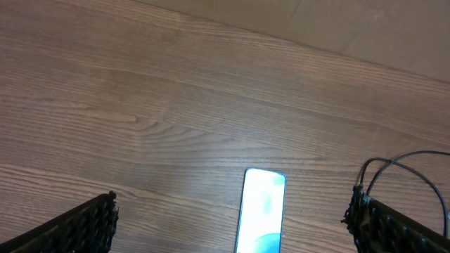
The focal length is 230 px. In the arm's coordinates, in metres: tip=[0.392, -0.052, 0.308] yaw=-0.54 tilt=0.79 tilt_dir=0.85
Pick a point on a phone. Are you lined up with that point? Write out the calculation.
Phone: pixel (258, 239)
Where the gripper would land if lowered vertically: (192, 203)
Error right in the image ≈ 0.114 m
Error up in the image ≈ -0.059 m
Image right, in the arm's axes = (cos(yaw), sin(yaw)) = (cos(-0.54), sin(-0.54)) = (0.858, -0.514)
Image up, in the arm's axes = (-sin(yaw), cos(yaw)) = (0.514, 0.858)
Move = error right · image right + error up · image up = 0.114 · (0.858, -0.514) + (-0.059) · (0.514, 0.858) = (0.067, -0.109) m
Target = tip + move = (0.392, -0.052) + (0.067, -0.109) = (0.459, -0.161) m
Length of the move = √(0.067² + (-0.109)²) = 0.128 m
Lined up (within 0.02 m)? 0.128 ≥ 0.02, so no
